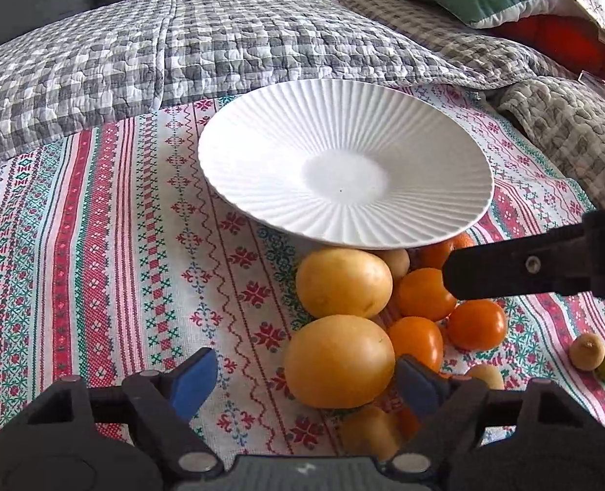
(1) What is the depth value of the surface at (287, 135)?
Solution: 11.5 inches
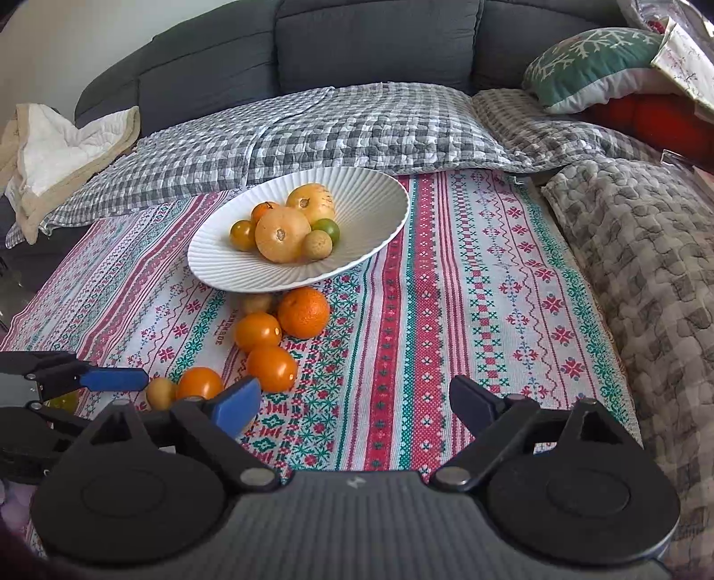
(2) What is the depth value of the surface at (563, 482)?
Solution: 1.9 inches
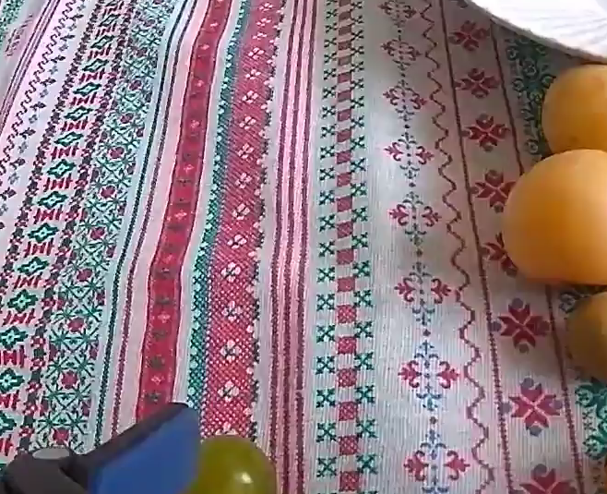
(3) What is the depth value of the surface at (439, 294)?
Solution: 8.9 inches
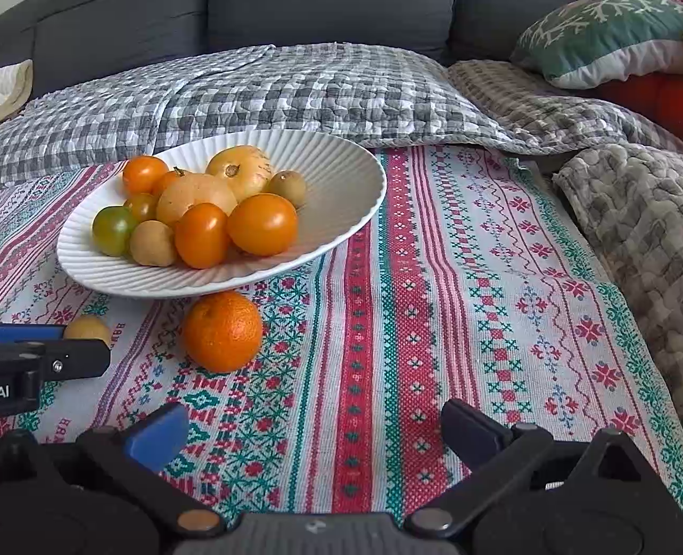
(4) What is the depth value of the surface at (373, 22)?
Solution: 27.9 inches
